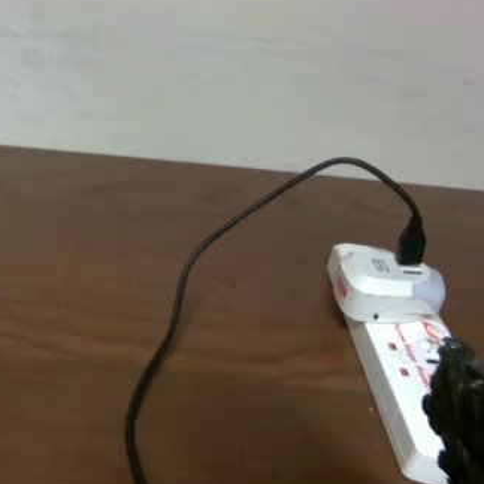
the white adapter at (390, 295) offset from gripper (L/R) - 144 mm to the right
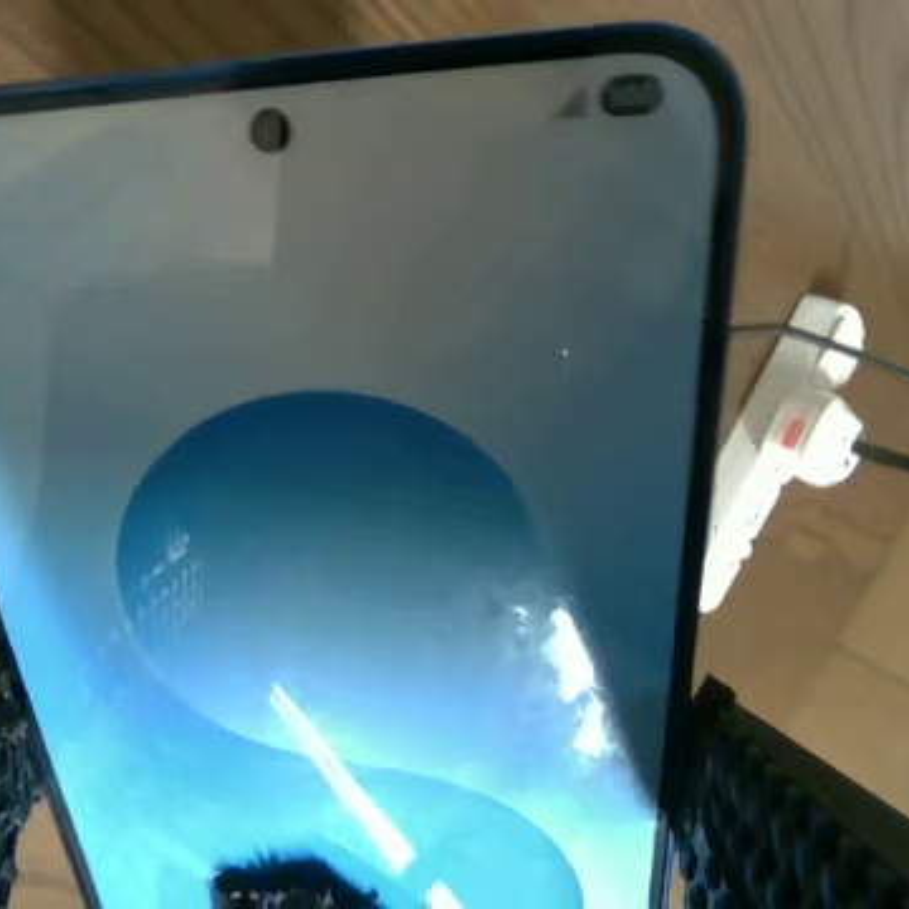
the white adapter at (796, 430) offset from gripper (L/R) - 250 mm to the right
